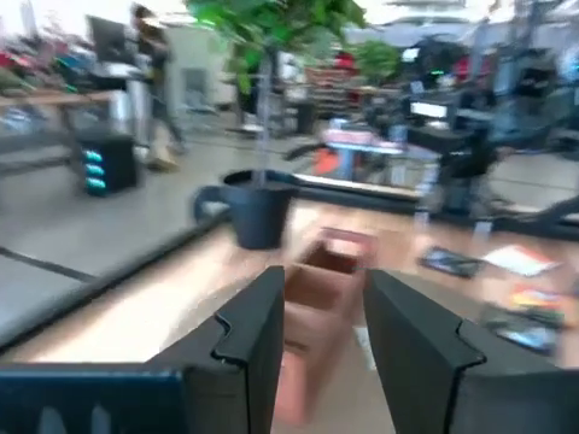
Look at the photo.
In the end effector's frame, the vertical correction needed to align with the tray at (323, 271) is 14.7 cm down.
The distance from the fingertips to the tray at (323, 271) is 32.9 cm.
